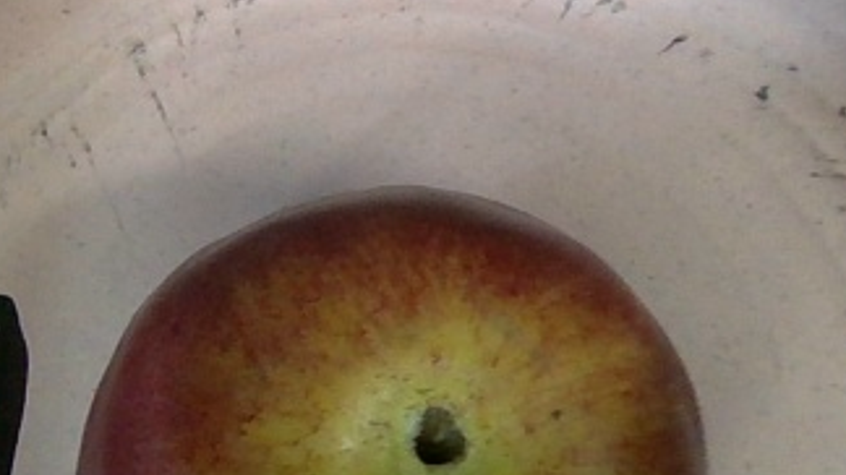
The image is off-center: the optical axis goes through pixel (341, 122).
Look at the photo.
If the gripper's fingertips are the origin and the axes are the camera's (x right, y up, z forward), what are the apple's coordinates in m?
[-0.004, -0.013, 0.001]
